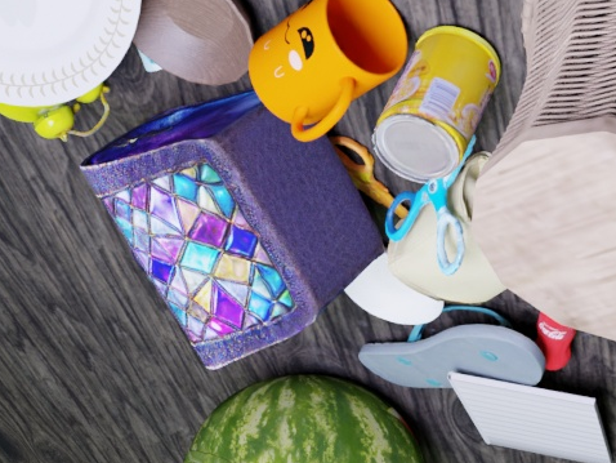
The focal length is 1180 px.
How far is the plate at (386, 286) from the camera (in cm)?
111.6
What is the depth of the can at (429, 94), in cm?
86.5
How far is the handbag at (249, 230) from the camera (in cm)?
100.2
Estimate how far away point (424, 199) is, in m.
0.942
